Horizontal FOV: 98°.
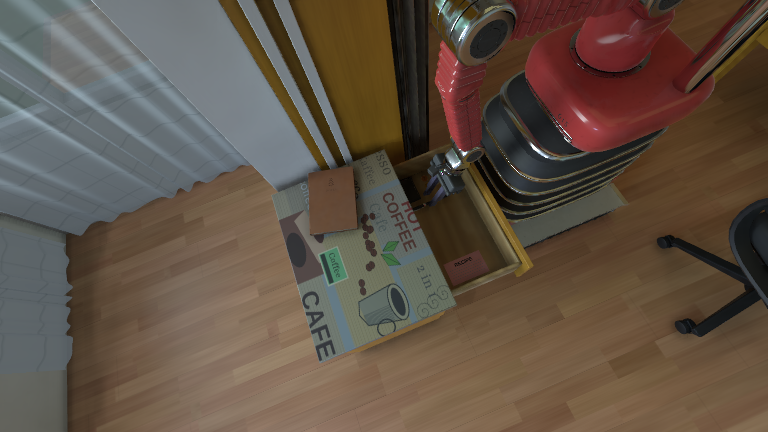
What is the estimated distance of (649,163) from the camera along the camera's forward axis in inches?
60.95

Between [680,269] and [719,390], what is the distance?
1.453ft

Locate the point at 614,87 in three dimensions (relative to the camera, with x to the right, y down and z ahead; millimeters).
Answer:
(521, -290, 755)

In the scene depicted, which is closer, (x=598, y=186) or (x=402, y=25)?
(x=402, y=25)

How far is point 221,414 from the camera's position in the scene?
54.45 inches

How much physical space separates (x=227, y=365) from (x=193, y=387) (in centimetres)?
16.4

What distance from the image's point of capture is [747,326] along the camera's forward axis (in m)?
1.27

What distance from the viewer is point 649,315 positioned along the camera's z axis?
132.5 cm

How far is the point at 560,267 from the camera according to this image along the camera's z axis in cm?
143.1

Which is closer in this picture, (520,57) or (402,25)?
(402,25)

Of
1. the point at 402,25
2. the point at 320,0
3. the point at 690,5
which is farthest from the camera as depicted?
the point at 690,5

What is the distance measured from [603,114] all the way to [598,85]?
78 mm

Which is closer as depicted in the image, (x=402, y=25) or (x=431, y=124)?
(x=402, y=25)

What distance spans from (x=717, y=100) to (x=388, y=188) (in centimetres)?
176.4

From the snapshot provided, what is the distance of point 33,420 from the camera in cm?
133.3

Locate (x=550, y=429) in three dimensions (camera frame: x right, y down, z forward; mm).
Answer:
(613, 786, 1231)

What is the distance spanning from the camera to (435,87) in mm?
1850

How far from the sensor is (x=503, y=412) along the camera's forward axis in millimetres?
1268

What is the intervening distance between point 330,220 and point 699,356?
1.46 m

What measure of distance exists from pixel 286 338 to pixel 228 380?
29.2 centimetres

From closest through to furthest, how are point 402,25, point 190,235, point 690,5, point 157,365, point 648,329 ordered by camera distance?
1. point 402,25
2. point 648,329
3. point 157,365
4. point 190,235
5. point 690,5

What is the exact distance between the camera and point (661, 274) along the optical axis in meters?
1.37

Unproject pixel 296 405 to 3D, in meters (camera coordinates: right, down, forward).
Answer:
(-0.356, 0.771, 1.361)
